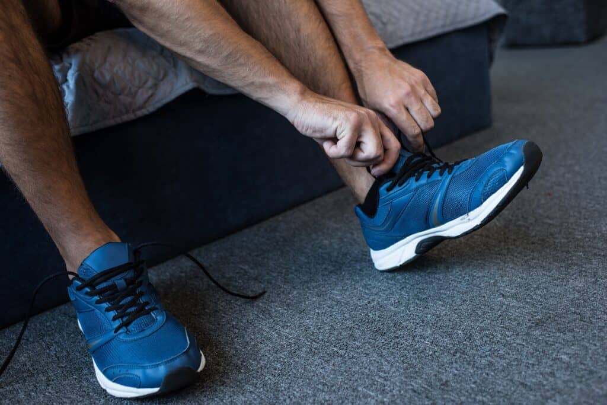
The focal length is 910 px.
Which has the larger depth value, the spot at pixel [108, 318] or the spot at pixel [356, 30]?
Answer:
spot at pixel [356, 30]
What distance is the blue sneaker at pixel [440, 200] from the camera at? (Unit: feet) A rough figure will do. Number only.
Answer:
4
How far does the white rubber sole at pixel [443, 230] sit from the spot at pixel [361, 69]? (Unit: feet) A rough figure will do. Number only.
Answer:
1
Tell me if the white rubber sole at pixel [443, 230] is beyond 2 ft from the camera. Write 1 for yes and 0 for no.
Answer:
1
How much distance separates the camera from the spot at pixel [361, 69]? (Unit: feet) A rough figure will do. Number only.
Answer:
5
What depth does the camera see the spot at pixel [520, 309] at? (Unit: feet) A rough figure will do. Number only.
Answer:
4
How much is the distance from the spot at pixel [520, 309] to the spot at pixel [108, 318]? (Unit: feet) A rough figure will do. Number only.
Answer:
2
